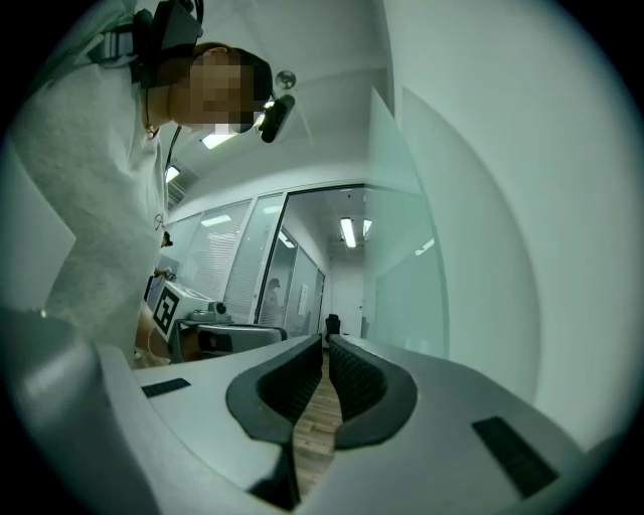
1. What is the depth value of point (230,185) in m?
2.07 m
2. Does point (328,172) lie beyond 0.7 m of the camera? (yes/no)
yes
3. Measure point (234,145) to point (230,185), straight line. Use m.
1.00 m
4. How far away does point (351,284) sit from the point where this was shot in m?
4.28 m
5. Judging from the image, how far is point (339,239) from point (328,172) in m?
3.19 m
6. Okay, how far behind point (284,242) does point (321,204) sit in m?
0.96 m
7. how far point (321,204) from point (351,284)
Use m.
2.33 m
